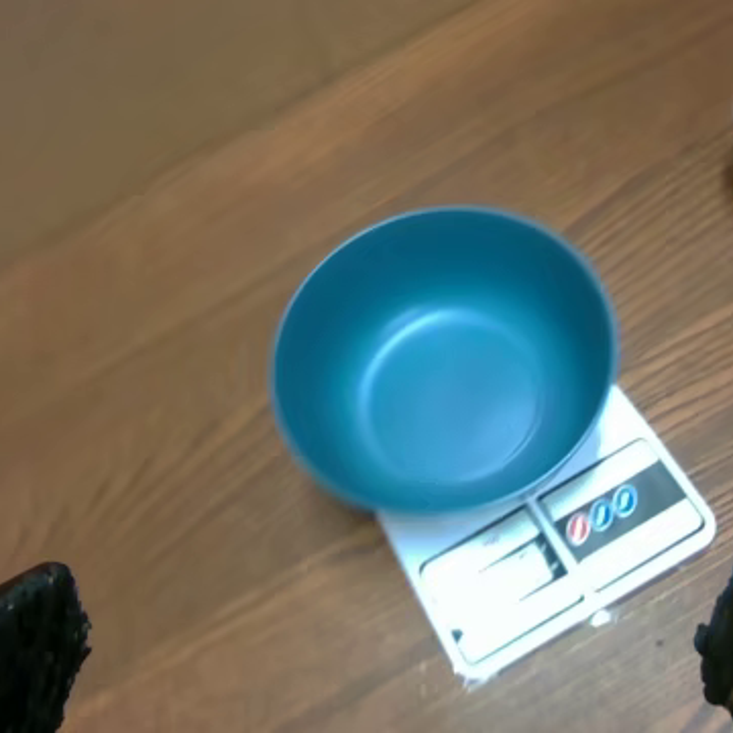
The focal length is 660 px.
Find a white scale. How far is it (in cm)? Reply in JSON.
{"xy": [520, 567], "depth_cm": 34.1}
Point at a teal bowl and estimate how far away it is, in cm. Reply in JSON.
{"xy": [442, 375], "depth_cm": 37.9}
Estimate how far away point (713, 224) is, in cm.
43.4
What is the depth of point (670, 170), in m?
0.463
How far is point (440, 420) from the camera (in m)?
0.367
